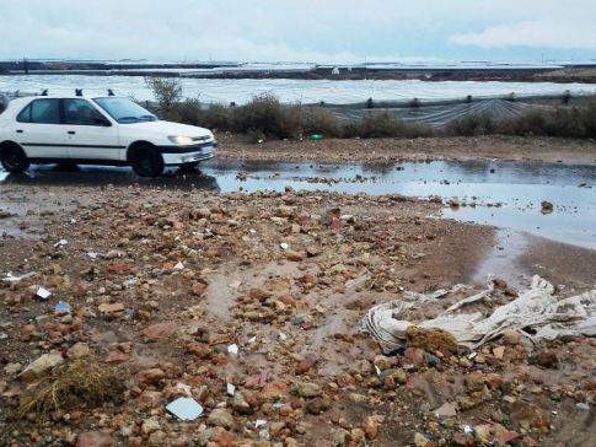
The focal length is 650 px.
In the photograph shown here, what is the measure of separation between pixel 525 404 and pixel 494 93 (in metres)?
22.8

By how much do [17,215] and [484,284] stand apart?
20.8 ft

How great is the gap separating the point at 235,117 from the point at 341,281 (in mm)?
13988

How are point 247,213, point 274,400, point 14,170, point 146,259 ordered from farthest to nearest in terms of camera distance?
point 14,170
point 247,213
point 146,259
point 274,400

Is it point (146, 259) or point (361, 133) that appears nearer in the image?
point (146, 259)

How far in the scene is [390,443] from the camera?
3862 mm

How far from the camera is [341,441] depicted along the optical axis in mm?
3830

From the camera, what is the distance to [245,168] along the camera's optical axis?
13.8 m

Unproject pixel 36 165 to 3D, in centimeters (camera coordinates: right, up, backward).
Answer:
(-578, 129, -1438)

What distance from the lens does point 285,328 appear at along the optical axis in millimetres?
5305

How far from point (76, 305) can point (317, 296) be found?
212 cm

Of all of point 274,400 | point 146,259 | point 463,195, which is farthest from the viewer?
point 463,195

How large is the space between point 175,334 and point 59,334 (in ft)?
2.91

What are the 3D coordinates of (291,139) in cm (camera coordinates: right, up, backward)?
(-17, 238, -1841)

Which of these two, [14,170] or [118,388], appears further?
[14,170]

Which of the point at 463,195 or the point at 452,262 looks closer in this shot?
the point at 452,262

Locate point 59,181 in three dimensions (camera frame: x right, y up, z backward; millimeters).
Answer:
(-4495, 799, -12280)

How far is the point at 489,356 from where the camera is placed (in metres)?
4.78

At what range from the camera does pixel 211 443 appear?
3765 millimetres

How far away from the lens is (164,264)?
6619 mm

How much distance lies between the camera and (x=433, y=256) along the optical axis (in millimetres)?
7006

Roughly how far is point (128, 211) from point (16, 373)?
4296 millimetres

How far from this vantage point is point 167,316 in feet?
17.9
